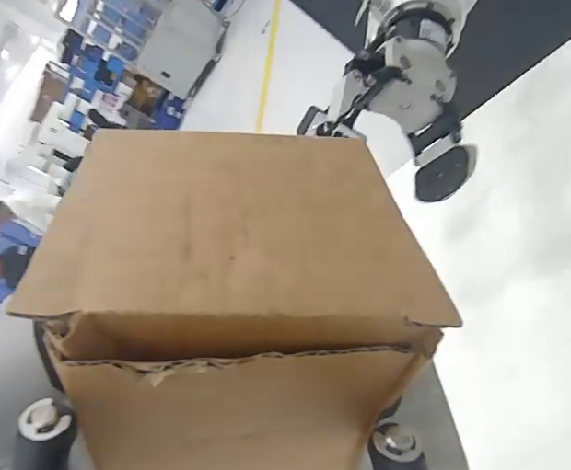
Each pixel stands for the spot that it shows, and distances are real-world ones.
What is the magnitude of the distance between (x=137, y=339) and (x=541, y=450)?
0.444 metres

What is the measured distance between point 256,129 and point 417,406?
11.677ft

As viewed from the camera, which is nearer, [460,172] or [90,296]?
[90,296]

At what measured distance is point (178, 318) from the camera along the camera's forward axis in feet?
0.242

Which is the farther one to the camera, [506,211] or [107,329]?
[506,211]

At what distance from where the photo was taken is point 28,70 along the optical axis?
7914 mm

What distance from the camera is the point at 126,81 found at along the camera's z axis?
7.702 metres

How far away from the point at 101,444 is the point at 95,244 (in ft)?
0.150

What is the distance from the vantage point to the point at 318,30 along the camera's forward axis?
339.6 centimetres

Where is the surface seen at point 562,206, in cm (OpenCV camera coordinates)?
(28.6, -2.8, 50.1)

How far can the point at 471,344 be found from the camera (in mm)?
499

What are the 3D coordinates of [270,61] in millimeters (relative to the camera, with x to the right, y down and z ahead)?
(-141, -1435, 4013)

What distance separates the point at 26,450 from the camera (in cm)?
6.5

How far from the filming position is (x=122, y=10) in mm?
6114

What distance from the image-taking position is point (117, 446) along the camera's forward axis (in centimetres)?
9.0

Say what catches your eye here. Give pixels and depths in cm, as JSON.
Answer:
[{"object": "carton", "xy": [229, 249], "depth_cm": 8.7}]

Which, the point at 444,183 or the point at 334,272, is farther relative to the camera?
the point at 444,183

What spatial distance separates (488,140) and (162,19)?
6.061 m
